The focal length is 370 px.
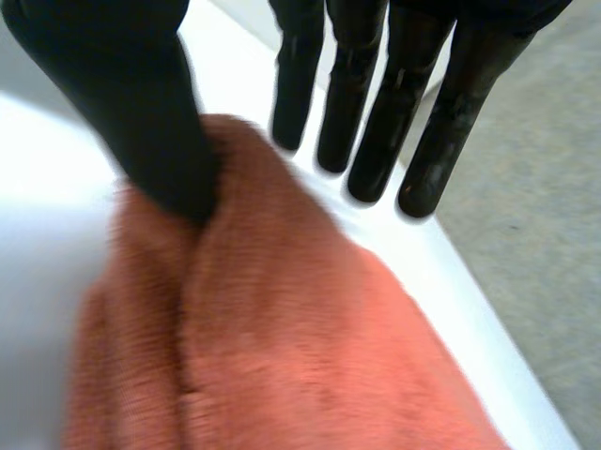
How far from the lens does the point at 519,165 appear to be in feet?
2.091

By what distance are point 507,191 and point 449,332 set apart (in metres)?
0.366

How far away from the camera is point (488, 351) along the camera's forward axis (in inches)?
17.57

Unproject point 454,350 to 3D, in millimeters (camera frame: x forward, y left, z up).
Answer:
(366, -156, -128)

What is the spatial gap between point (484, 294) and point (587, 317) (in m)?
0.139

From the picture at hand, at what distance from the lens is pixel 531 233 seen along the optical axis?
591mm

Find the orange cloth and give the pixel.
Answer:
[282, 355]

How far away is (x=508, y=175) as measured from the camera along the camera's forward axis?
2.116 ft

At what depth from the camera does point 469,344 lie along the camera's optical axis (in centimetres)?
40.9

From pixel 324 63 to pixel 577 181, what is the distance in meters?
0.462

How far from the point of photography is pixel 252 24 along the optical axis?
574 millimetres

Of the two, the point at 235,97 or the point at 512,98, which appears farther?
the point at 512,98

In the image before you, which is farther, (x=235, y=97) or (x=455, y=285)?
(x=455, y=285)

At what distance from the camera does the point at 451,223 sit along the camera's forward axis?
0.693 m

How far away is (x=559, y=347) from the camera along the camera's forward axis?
0.525 meters

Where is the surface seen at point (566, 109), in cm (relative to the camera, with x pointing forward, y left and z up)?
(61.0, -44.9, 18.8)

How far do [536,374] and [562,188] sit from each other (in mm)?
288
